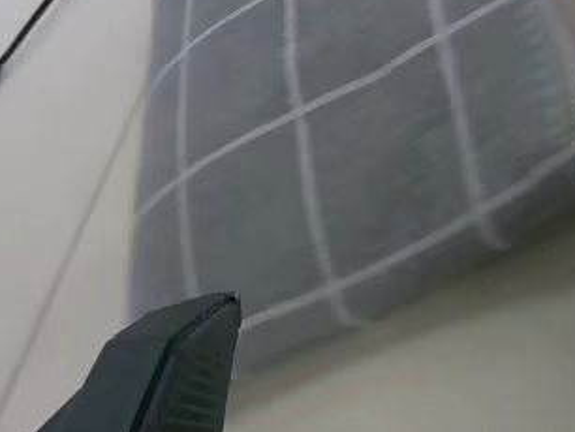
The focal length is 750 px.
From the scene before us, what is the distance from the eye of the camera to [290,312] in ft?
0.472

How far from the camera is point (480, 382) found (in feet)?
0.374

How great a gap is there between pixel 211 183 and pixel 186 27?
2.43 inches

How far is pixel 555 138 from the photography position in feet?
0.372

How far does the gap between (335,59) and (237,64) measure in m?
0.032

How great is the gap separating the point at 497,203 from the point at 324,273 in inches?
1.47

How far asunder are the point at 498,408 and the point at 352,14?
9.5 centimetres

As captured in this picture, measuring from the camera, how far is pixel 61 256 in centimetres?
27.3

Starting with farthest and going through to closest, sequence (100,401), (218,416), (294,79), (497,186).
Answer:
(294,79) > (497,186) > (218,416) > (100,401)

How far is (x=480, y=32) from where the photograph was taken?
0.448ft

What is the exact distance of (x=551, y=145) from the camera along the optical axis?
0.113 meters

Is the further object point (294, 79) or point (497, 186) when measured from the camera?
point (294, 79)

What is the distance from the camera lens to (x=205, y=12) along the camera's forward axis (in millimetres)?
210

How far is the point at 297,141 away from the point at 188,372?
0.283 feet

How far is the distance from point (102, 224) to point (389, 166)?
144mm

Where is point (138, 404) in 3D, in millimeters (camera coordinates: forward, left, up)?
(68, 13, -17)

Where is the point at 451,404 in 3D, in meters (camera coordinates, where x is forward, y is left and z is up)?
(0.115, -0.026, -0.030)

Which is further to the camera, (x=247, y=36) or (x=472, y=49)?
(x=247, y=36)

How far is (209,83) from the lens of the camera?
19.0cm

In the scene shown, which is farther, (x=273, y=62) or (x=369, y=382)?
(x=273, y=62)

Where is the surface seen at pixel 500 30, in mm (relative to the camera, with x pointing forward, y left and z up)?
(133, -39, 34)

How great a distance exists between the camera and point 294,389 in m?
0.141

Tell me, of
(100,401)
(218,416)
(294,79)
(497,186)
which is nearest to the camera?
(100,401)
